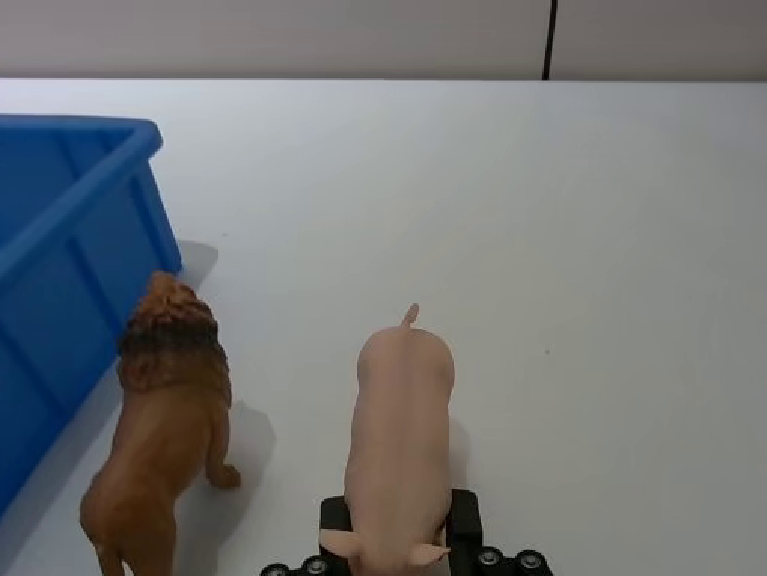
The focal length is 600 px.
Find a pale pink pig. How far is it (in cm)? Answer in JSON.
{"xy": [400, 409], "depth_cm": 16.7}
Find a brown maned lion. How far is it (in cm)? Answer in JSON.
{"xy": [171, 438], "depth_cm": 17.2}
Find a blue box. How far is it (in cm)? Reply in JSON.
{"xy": [38, 144], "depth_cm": 27.7}
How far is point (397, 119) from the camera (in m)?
0.41
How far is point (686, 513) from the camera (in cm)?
19.6
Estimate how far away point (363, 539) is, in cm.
15.3
